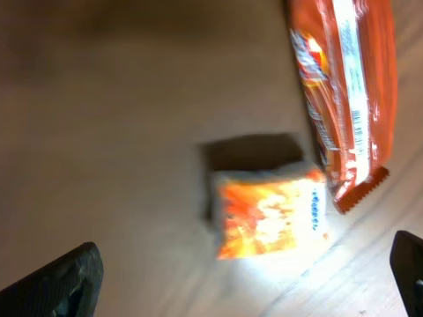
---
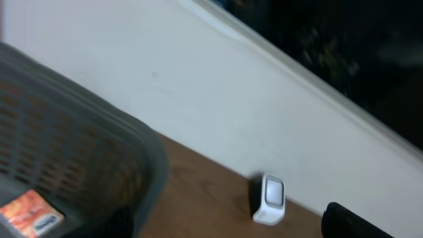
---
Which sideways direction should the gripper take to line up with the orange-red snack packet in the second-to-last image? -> Right.
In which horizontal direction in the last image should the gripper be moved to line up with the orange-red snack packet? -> Left.
